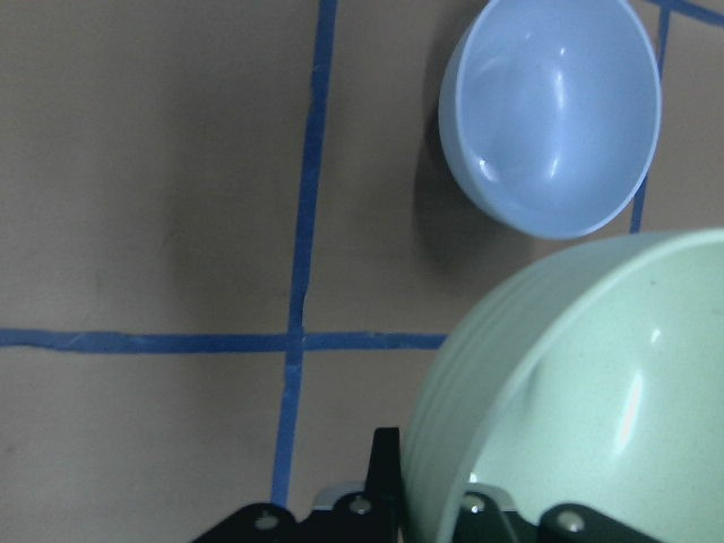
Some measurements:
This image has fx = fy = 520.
Which one is closer up, pixel 537,406 or pixel 347,381? Going with pixel 537,406.
Please estimate how far pixel 136,526 lies from pixel 389,470. Approximately 20.5 cm.
how far between pixel 537,406 and pixel 265,317 The distance is about 15.9 cm.
Please compare pixel 406,475 and pixel 265,317 and say which is nearer to the camera. Going with pixel 406,475.
Find the distance between pixel 136,526 and the camera. Estimated at 27.2 cm.
i need the depth for pixel 389,470 That's 13.2 cm.
